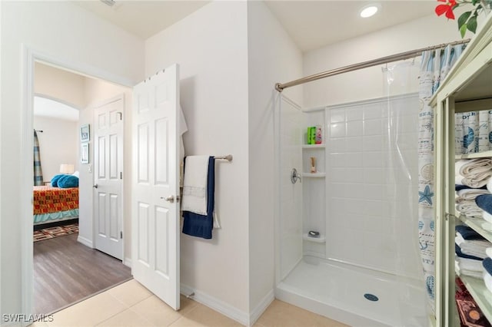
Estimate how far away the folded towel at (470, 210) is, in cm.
89.3
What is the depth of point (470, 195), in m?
0.905
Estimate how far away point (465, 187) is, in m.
0.964
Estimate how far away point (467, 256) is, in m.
0.940
